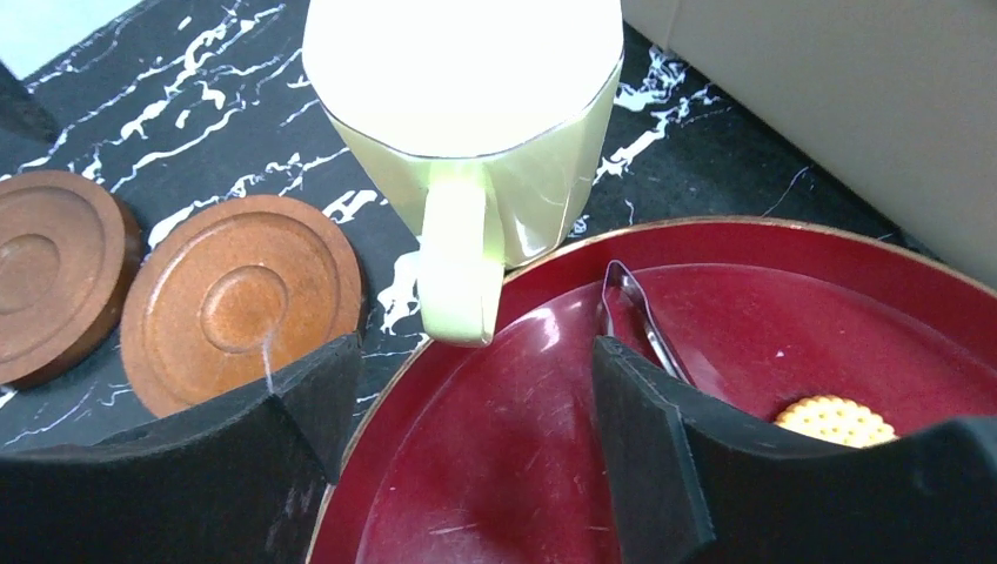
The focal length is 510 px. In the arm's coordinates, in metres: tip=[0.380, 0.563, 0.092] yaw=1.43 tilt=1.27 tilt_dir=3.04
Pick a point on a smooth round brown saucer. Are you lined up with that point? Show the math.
Smooth round brown saucer: at (71, 234)
Spot straight below the gripper: (472, 347)
Gap right in the image ~ -0.204 m
Gap up in the image ~ 0.077 m
Image right, in the arm's axes = (cos(yaw), sin(yaw)) = (cos(1.43), sin(1.43)) = (0.140, 0.990)
Image up, in the arm's axes = (-sin(yaw), cos(yaw)) = (-0.990, 0.140)
Move = gap right * image right + gap up * image up = -0.204 * (0.140, 0.990) + 0.077 * (-0.990, 0.140) = (-0.105, -0.191) m
Goal = tip + move = (0.380, 0.563) + (-0.105, -0.191) = (0.275, 0.372) m
Length of the move = sqrt((-0.105)**2 + (-0.191)**2) = 0.218 m
Lined up (within 0.02 m)? 0.218 >= 0.02, so no
